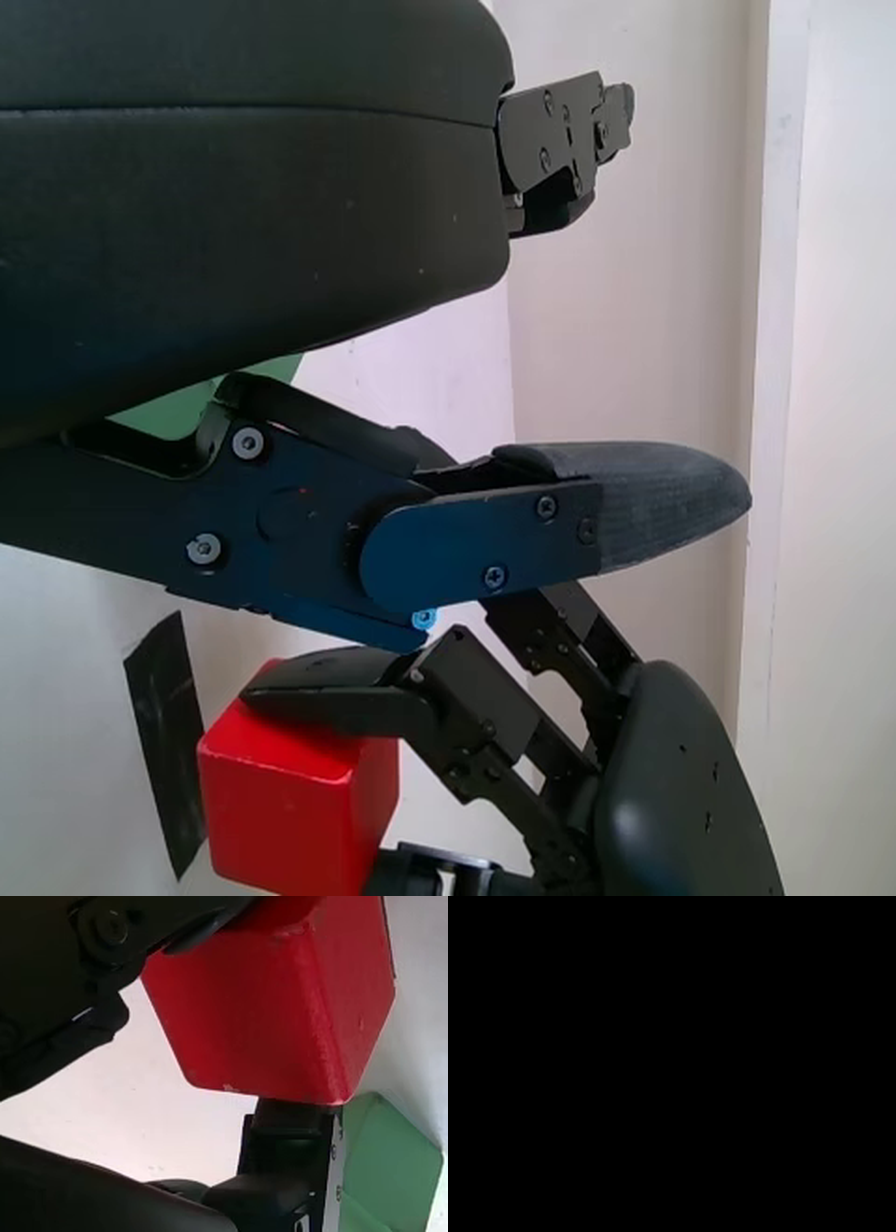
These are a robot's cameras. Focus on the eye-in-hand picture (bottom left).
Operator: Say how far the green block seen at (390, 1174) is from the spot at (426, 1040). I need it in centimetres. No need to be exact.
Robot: approx. 6 cm
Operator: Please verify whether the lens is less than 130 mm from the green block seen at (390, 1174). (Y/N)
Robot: N
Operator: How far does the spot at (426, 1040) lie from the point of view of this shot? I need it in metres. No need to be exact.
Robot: approx. 0.23 m
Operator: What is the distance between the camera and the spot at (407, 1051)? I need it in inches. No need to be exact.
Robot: approx. 9 in
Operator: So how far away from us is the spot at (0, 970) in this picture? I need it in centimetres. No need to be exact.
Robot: approx. 8 cm
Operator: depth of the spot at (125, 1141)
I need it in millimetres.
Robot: approx. 380 mm
